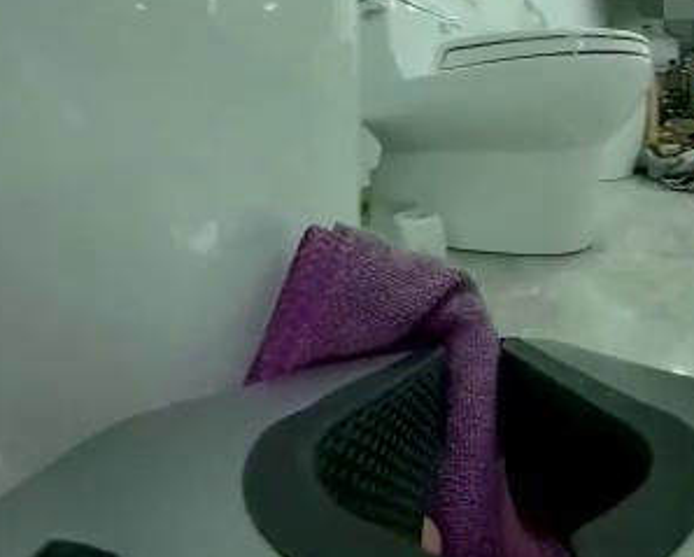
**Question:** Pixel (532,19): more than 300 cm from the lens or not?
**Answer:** no

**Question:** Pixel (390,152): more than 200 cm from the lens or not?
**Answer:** no

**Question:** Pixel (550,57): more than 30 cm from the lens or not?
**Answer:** yes

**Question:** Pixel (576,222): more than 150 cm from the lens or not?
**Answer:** no

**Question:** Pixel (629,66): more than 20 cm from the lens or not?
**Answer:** yes

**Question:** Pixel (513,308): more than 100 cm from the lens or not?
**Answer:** no

